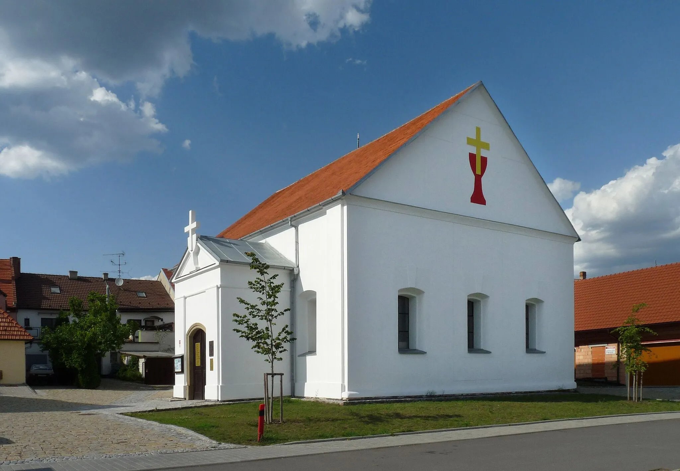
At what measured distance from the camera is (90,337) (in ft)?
101

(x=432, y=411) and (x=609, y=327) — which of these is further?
(x=609, y=327)

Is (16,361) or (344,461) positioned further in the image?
(16,361)

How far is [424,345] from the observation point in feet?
63.8

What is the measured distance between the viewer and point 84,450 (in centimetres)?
1055

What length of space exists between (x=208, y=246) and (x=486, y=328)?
32.3ft

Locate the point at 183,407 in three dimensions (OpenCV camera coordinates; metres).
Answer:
(-4.44, 4.85, 17.55)

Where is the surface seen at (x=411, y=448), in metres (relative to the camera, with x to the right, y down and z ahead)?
(1.31, 3.87, 11.28)

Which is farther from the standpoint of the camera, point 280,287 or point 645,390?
point 645,390

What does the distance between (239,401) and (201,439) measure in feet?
24.2

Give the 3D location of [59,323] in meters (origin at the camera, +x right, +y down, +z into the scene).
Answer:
(-17.95, 5.60, 39.66)

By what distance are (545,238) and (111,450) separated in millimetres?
18060

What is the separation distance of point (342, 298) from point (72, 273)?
39.5m

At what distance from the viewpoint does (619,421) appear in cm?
1564

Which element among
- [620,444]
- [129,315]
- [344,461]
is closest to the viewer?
[344,461]

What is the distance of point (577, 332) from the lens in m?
31.0

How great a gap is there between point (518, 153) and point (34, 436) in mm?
18312

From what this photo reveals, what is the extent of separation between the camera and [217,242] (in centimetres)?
2123

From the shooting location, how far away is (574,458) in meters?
10.1

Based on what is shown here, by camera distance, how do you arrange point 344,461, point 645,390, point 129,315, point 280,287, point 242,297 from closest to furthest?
1. point 344,461
2. point 280,287
3. point 242,297
4. point 645,390
5. point 129,315

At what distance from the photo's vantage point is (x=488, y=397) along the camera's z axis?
20641 millimetres

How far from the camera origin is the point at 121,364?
42375 mm

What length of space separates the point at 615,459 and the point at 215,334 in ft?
41.2
